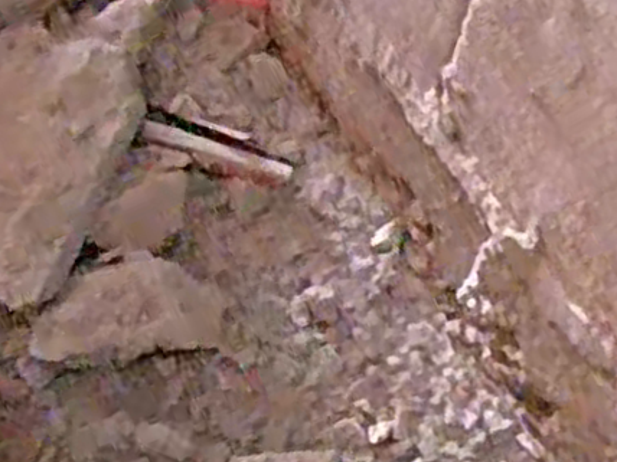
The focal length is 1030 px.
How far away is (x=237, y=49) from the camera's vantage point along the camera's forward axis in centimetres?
76.2

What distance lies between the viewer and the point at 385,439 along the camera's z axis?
67.2cm

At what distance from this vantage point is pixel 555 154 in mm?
497

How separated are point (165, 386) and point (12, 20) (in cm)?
27.7

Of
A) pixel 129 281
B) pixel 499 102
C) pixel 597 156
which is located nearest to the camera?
pixel 597 156

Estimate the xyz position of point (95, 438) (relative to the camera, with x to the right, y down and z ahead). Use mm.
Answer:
(-136, 134, 646)

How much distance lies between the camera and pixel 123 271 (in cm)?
65.8

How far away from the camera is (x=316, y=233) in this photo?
2.328 feet

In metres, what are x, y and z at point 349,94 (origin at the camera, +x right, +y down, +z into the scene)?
(0.028, -0.096, 0.730)

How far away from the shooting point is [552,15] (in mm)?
444

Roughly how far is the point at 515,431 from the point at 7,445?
0.323 m

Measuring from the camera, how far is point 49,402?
0.644 metres

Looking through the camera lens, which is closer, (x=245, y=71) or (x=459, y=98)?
(x=459, y=98)

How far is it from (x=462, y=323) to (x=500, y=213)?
16.0cm

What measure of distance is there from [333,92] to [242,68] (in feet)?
0.252

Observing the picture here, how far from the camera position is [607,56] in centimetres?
42.5

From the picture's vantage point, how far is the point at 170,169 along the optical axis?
0.695 meters

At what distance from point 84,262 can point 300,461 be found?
188 mm

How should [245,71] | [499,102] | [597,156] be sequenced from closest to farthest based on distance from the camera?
[597,156] → [499,102] → [245,71]

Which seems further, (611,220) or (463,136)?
(463,136)

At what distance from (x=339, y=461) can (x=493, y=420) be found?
0.101 m

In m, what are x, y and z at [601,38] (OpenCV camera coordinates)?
(0.115, -0.076, 0.424)

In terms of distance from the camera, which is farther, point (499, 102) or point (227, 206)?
point (227, 206)
